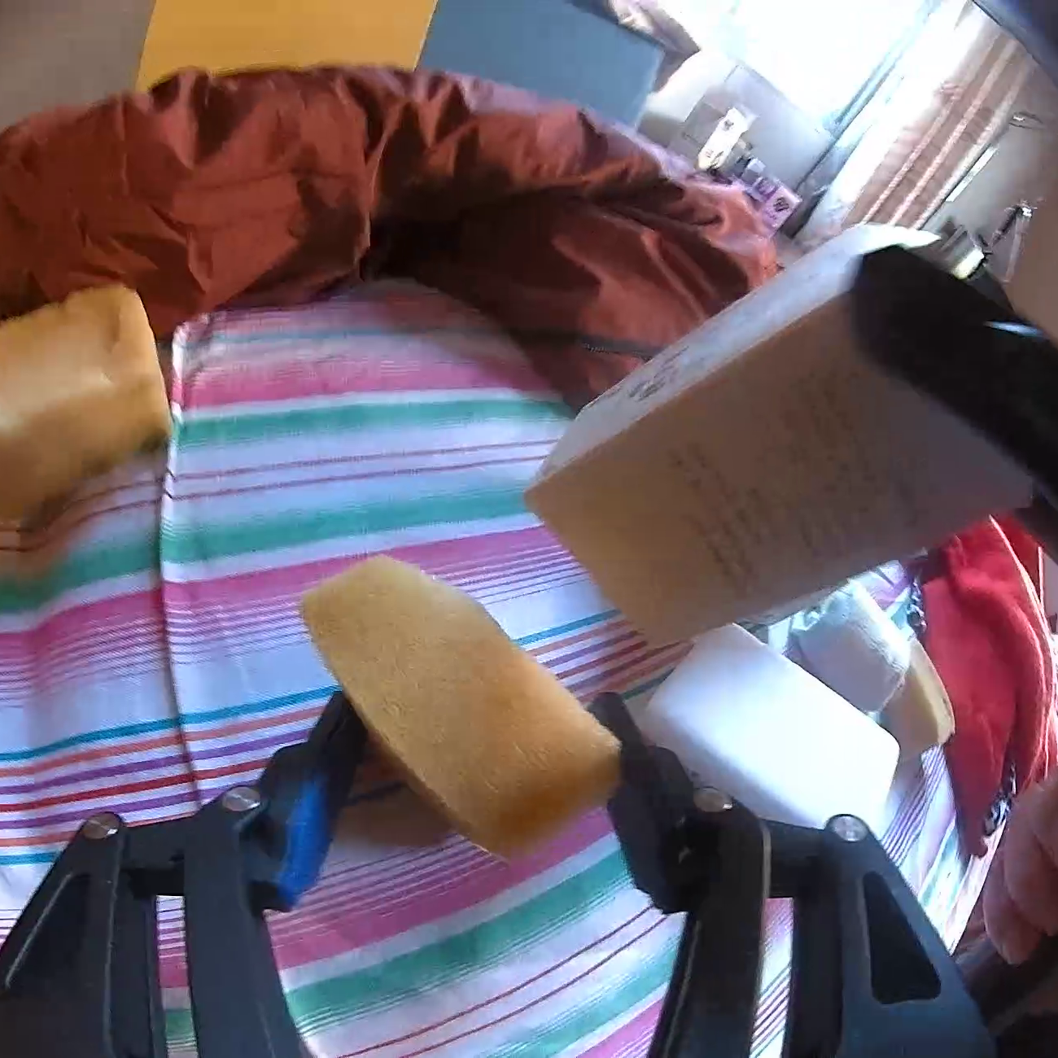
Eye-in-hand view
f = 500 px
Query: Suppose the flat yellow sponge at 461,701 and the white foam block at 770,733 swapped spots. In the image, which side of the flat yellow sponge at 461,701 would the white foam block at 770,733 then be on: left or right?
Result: Left.
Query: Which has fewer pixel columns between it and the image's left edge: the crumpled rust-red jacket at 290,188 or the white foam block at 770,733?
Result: The crumpled rust-red jacket.
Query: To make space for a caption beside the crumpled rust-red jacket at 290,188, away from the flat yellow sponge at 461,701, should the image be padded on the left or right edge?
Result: Left.
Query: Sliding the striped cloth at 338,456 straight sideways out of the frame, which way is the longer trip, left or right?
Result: Right.
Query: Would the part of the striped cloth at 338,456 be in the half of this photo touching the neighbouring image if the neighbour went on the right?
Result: No.
